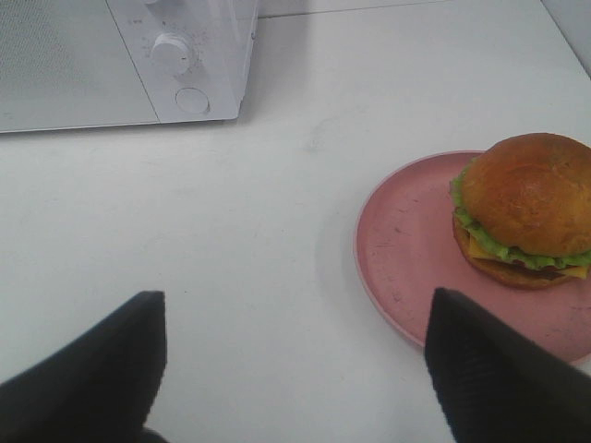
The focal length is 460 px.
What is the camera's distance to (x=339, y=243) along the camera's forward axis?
1.375ft

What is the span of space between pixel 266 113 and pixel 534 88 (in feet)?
1.00

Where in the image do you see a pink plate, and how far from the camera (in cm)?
(406, 241), 40.7 cm

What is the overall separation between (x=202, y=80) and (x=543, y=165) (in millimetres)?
329

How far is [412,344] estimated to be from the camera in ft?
1.16

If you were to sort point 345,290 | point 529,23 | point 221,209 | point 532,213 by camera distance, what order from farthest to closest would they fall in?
point 529,23 > point 221,209 > point 345,290 > point 532,213

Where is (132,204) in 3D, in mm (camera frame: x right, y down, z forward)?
(-168, 0, 479)

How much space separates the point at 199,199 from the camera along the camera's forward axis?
47.3cm

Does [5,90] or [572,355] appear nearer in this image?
[572,355]

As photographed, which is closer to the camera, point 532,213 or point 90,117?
point 532,213

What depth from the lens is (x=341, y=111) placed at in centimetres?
53.5

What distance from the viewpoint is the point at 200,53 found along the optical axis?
458 millimetres

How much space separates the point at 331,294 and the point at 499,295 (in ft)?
0.43

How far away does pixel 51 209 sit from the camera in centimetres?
48.8

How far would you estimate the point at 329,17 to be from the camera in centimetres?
66.4

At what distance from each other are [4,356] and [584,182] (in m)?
0.46

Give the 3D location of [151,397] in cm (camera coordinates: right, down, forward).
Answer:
(-3.4, 4.6, 11.1)

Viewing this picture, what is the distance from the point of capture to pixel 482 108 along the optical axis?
51.2cm

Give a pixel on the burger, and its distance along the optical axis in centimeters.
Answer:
(527, 208), 30.9 centimeters
